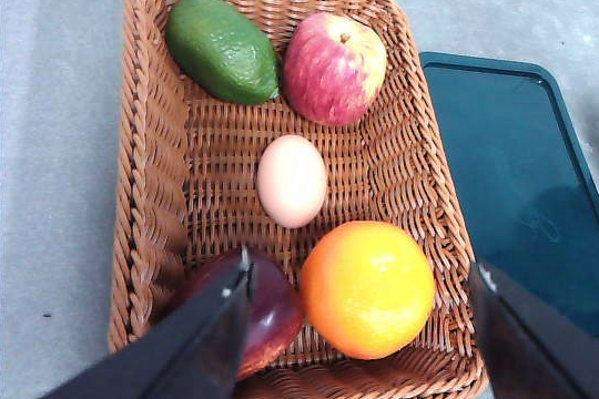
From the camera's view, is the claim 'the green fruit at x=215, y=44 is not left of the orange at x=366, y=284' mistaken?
yes

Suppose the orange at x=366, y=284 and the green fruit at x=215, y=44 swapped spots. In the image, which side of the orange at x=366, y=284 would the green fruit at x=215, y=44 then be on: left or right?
right

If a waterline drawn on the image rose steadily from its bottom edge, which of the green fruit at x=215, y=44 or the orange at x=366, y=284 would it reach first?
the orange

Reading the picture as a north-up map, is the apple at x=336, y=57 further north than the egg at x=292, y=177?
yes

